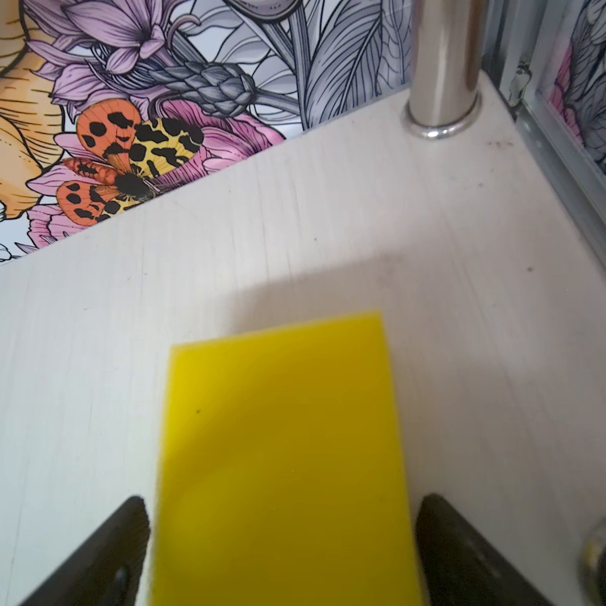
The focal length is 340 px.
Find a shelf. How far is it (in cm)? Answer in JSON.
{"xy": [42, 409], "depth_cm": 17.8}
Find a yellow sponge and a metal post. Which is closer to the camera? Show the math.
Yellow sponge: pixel (279, 431), depth ~ 9.4 cm
Metal post: pixel (443, 68), depth ~ 13.0 cm
Compare the depths: 9.4 < 13.0
Answer: yellow sponge
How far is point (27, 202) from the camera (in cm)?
30.9
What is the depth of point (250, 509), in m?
0.089
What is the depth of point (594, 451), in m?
0.096
